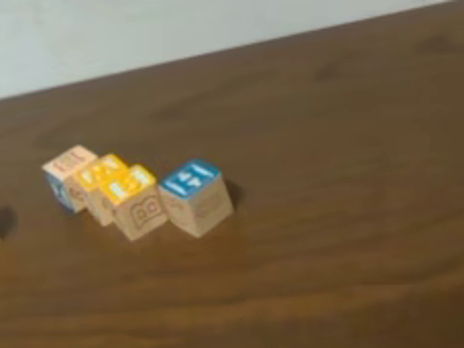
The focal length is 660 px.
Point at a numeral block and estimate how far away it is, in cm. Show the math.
Location: (194, 200)
Edge pixels: (177, 169), (214, 225)
Span in the image = sqrt((214 - 177)^2 + (225 - 169)^2) = 67 px
Actual span ≈ 4.0 cm
Depth = focal length * actual span / span in the image = 660 * 4.0 / 67 = 39.4 cm
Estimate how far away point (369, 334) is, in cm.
30.5
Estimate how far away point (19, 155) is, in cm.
53.2
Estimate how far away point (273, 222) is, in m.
0.39
